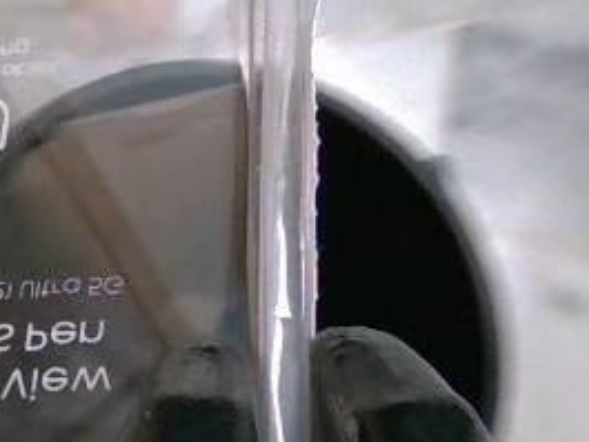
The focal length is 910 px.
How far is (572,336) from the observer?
84.2cm

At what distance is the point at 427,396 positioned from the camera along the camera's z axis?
0.07m

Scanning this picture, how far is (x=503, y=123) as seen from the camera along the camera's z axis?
889 mm

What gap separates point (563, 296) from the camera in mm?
852

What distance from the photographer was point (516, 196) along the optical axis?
869 mm

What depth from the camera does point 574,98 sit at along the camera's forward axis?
2.994 feet

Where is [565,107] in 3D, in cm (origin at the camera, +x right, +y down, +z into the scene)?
(25.6, -10.6, 90.8)

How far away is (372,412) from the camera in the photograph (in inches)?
2.90

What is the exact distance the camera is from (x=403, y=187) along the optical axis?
0.50 meters

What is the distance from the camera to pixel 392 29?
0.89 m
